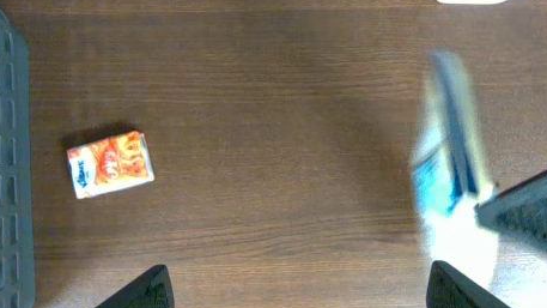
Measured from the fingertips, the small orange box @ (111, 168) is 0.355 metres away.
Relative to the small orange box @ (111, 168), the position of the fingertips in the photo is lower.
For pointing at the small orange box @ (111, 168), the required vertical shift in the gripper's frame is down.
